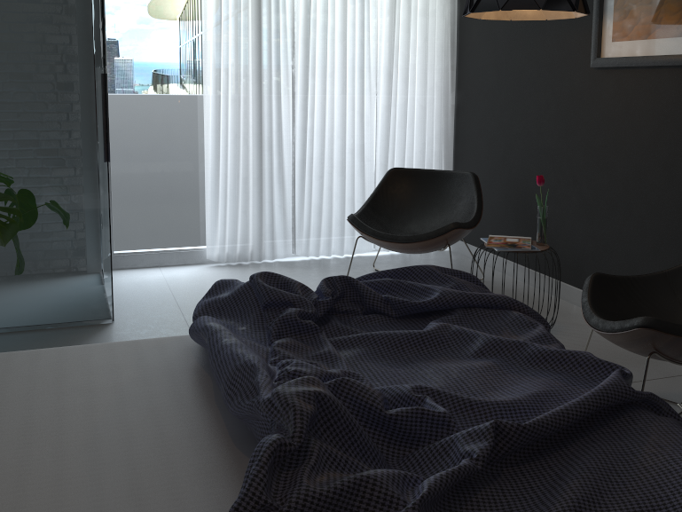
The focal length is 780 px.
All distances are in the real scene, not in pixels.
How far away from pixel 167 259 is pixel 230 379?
3728 mm

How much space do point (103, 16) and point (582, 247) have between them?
111 inches

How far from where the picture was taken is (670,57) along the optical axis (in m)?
3.58

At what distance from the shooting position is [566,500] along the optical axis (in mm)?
1408

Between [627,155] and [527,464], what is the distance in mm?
2797

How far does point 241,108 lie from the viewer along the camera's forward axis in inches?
206

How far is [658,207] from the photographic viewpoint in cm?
379

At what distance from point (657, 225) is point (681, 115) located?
1.80 ft

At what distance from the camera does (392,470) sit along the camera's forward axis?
1385 mm

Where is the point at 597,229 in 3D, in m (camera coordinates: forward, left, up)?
(4.25, -1.40, 0.15)

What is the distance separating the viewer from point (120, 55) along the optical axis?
16.4 feet

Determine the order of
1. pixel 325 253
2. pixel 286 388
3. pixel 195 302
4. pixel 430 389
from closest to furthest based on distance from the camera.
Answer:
pixel 286 388, pixel 430 389, pixel 195 302, pixel 325 253

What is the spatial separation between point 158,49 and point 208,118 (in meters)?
0.55

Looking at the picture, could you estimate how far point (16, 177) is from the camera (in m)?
3.79

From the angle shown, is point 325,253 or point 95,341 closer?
point 95,341

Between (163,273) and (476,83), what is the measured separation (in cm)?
249

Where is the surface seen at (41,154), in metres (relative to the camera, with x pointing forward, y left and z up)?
(3.81, 1.46, 0.49)

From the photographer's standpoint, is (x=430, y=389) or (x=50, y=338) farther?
(x=50, y=338)

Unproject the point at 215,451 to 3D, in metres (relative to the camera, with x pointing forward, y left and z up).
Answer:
(1.74, 0.27, -0.42)

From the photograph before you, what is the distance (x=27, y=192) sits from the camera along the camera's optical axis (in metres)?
3.51

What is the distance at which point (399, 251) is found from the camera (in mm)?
4620

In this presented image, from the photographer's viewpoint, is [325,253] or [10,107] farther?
[325,253]

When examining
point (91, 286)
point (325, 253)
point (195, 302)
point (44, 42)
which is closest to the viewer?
point (44, 42)
